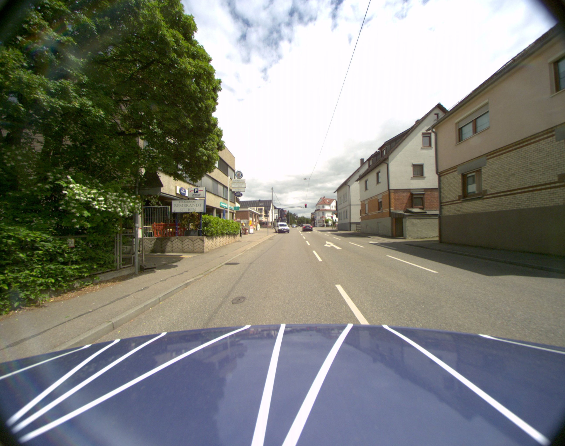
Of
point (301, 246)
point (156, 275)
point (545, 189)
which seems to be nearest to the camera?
point (156, 275)

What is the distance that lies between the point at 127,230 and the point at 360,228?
2930cm

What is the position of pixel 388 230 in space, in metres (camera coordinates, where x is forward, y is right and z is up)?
(19.41, 10.29, -0.47)

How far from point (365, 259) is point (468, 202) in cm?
717

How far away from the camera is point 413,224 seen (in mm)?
16268

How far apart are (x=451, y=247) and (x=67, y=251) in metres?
15.1

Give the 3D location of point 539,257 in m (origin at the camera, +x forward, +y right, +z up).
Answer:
(7.31, 9.42, -1.18)

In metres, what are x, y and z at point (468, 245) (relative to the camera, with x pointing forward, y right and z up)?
(10.49, 9.77, -1.05)

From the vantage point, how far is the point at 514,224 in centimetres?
824

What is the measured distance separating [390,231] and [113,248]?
20.2m

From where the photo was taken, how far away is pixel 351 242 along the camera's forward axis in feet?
48.3

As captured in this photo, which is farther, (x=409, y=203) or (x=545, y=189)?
(x=409, y=203)

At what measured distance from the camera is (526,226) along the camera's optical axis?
782 cm

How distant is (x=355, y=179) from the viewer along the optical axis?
109ft

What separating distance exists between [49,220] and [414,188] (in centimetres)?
2293

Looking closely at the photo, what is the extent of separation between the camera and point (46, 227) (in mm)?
4140

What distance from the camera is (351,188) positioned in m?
33.2

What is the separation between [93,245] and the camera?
4707 millimetres

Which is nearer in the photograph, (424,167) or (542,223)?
(542,223)

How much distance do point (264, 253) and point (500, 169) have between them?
38.4 feet

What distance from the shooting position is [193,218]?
10.6 meters

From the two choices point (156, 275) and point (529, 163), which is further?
point (529, 163)

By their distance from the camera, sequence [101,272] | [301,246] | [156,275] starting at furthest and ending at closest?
[301,246], [156,275], [101,272]
